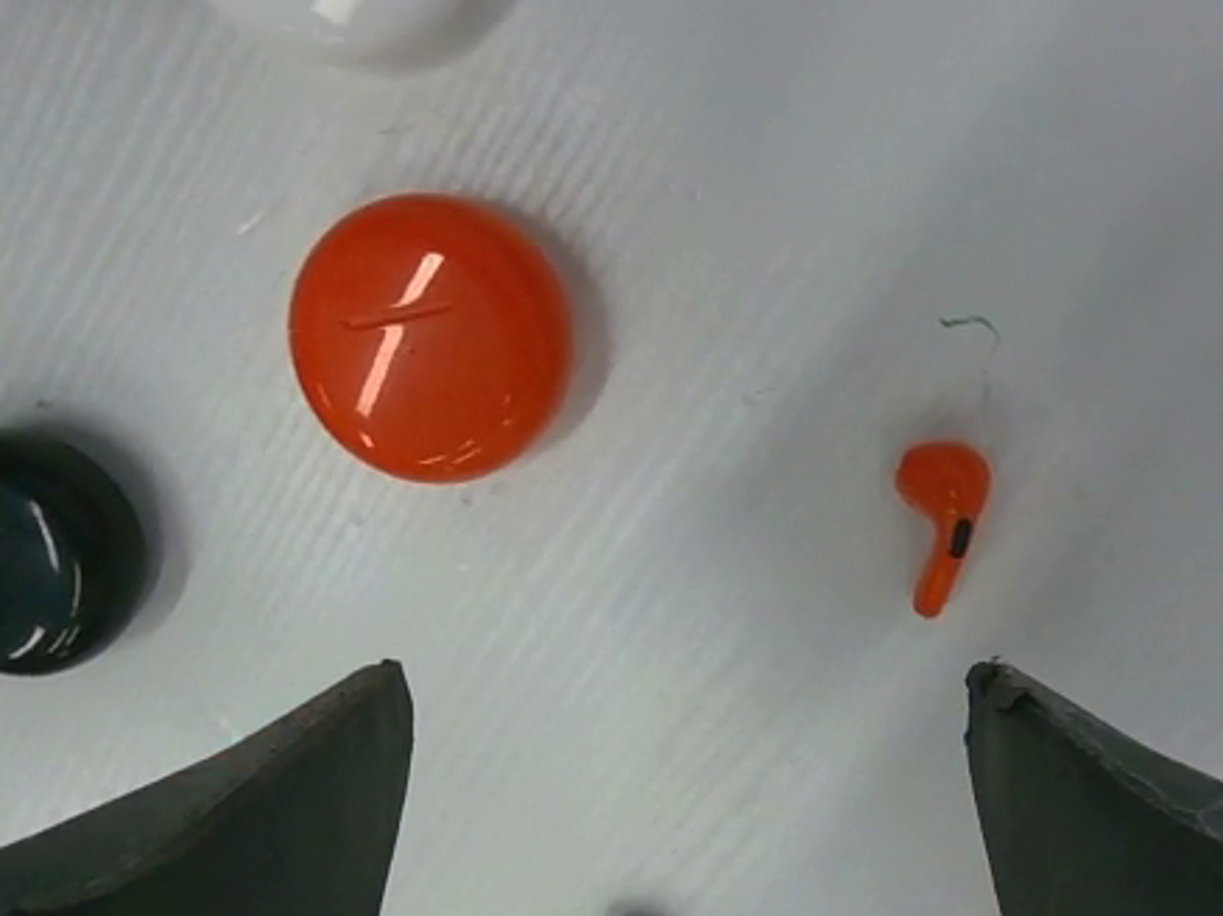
From which side should air be blown at the red earbud at pixel (945, 476) to move it toward the photo's middle, right or left? right
In a Ken Burns effect going from the red disc to the red earbud at pixel (945, 476), does the view drift right or left? right
Sweeping upward from the bottom border of the picture, would the red earbud at pixel (945, 476) be reached before the red disc? yes
